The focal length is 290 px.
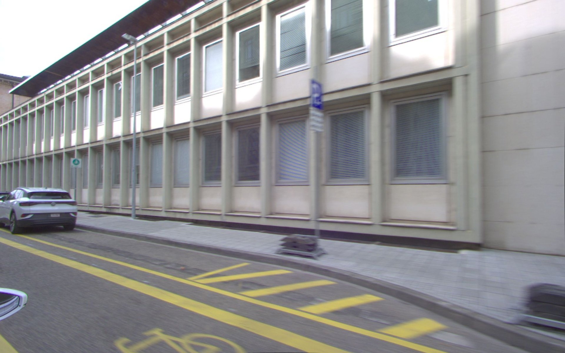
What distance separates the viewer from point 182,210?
42.2ft

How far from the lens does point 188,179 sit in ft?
42.6

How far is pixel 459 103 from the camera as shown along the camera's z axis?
677 cm

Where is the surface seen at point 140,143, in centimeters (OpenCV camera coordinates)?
(-750, -194, 1519)

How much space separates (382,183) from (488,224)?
256 cm

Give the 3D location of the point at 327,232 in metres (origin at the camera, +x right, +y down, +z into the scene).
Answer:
(1.37, 1.49, 8.79)

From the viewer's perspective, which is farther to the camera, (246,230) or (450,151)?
(246,230)

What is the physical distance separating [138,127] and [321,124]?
12.4 metres

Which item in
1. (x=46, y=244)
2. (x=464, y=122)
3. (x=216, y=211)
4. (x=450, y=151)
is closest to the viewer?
(x=464, y=122)

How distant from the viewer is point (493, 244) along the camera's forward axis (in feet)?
22.1

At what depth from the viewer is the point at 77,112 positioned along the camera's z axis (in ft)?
67.1

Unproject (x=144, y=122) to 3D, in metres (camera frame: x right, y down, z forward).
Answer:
(-6.98, -2.89, 14.54)

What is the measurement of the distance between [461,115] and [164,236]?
8948mm

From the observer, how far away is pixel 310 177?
933 cm

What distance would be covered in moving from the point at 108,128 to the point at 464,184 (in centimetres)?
1778

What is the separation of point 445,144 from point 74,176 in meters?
22.6

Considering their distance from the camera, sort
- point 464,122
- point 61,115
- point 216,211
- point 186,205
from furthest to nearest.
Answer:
1. point 61,115
2. point 186,205
3. point 216,211
4. point 464,122

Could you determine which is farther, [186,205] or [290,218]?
[186,205]

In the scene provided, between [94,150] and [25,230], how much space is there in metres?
8.27

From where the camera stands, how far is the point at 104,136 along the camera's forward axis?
17512 mm

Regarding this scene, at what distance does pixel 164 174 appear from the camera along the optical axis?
13.3 metres

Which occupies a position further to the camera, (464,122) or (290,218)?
(290,218)

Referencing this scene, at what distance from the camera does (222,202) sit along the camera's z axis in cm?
1132
